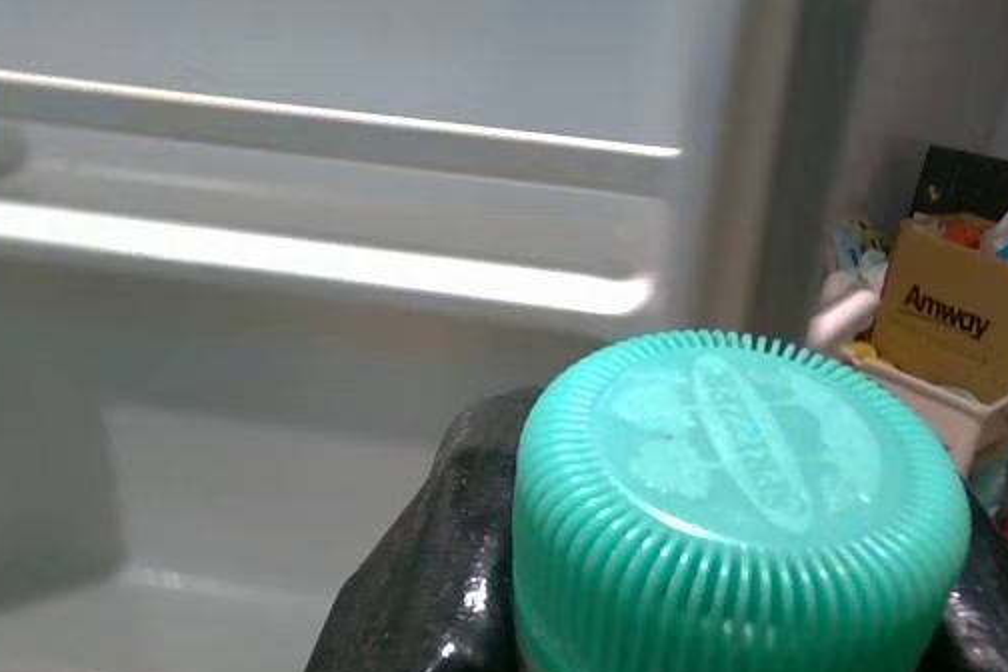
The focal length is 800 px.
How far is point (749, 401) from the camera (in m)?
0.067
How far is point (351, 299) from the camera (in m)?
0.262
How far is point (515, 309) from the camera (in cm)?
25.3
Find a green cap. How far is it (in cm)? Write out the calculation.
Location: (743, 523)
Endpoints: (515, 553), (965, 553)
Apparent span = 965 − 515 = 450 px
True span ≈ 3.5 cm
Distance from the camera = focal length × true span ÷ apparent span = 800 × 3.5 ÷ 450 = 6.2 cm
